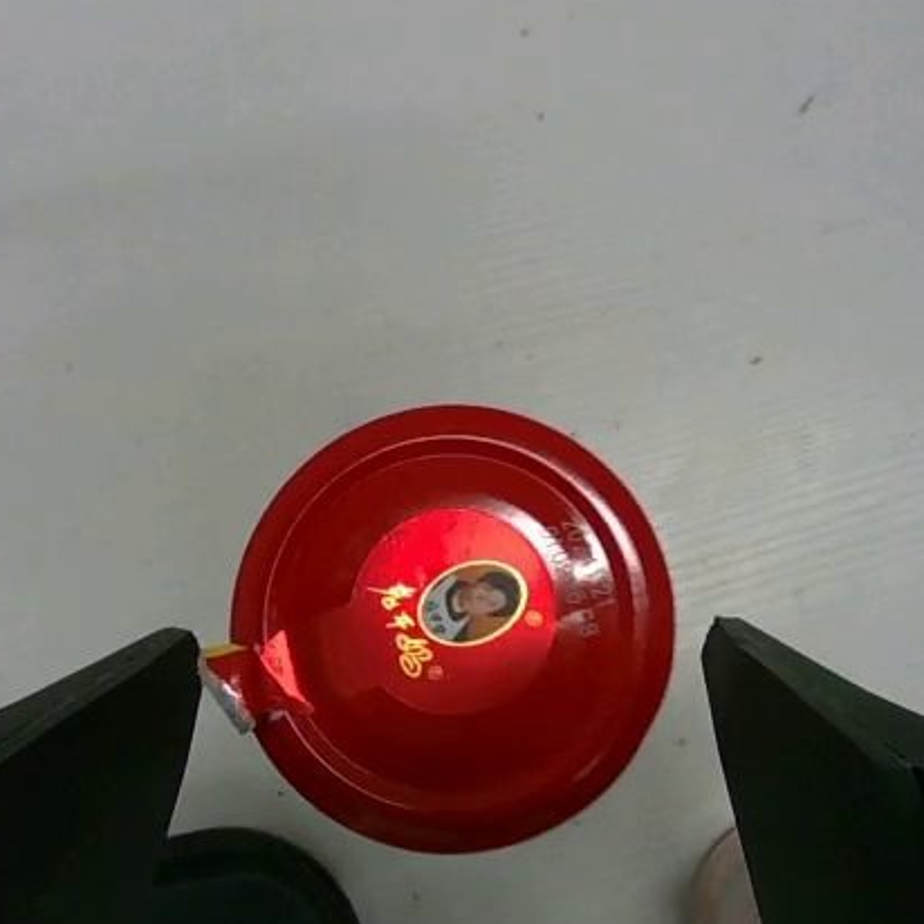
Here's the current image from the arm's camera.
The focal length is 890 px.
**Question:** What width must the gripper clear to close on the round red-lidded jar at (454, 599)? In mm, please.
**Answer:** Roughly 65 mm.

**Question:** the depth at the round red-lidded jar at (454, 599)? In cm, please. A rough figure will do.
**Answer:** Roughly 13 cm.

